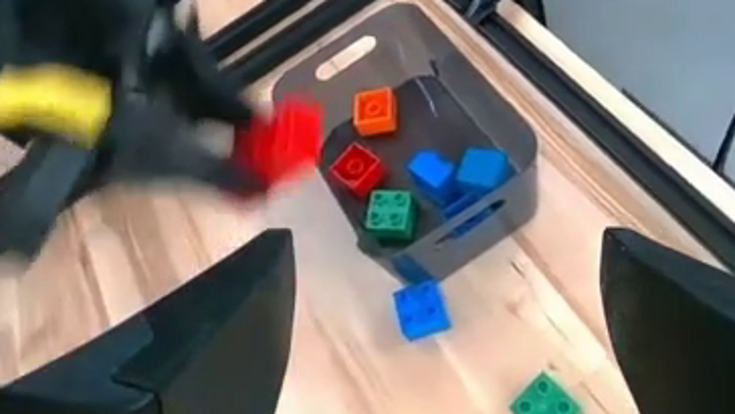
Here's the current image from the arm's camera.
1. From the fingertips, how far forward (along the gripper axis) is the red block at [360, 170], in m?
0.386m
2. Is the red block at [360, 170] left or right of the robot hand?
Left
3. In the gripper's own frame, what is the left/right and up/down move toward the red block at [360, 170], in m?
0.036m left / 0.149m down
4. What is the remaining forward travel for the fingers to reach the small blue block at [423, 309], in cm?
28.7cm
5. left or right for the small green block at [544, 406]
Right
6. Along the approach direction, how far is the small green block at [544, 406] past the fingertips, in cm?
22.2cm
